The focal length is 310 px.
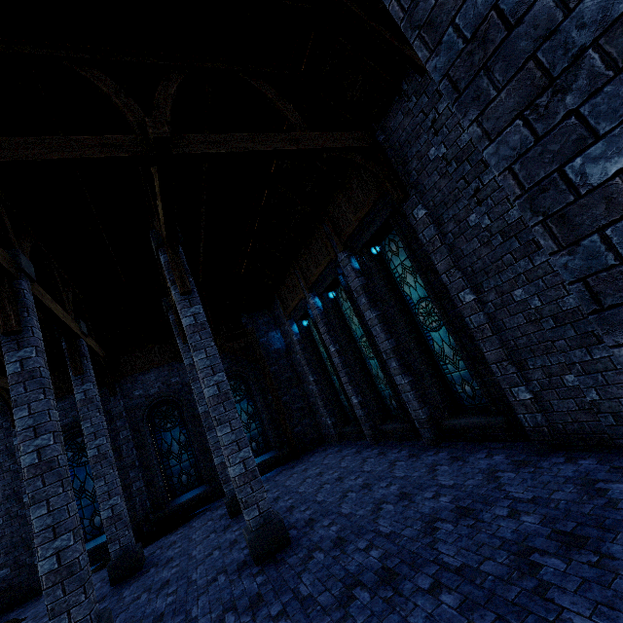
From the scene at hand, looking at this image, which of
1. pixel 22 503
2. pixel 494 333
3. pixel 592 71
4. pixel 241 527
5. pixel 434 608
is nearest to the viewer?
pixel 592 71

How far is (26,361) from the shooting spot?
223 inches

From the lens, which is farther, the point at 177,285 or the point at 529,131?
the point at 177,285

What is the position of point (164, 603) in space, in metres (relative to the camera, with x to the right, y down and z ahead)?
(-2.74, 5.43, 5.80)

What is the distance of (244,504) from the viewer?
5984 mm

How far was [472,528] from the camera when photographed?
4.17m

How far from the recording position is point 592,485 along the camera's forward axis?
4000 mm

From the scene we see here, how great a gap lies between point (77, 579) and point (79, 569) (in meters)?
0.12

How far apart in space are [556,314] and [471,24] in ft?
14.6

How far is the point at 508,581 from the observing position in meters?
3.13

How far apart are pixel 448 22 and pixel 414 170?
186 inches

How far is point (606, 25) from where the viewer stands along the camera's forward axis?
133 centimetres

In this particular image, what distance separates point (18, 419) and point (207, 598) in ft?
14.6

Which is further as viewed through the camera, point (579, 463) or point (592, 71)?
point (579, 463)

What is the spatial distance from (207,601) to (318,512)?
101 inches

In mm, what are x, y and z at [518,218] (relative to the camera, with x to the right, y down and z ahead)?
(3232, -1453, 4867)

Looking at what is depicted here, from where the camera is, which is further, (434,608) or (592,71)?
(434,608)

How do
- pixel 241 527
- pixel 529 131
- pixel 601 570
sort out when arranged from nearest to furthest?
pixel 529 131 → pixel 601 570 → pixel 241 527

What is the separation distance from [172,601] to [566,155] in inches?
328

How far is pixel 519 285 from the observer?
512cm

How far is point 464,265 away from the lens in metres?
5.88

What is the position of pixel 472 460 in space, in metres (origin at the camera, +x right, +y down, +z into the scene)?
(3.18, 2.95, 6.15)

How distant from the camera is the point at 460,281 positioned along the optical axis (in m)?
5.97
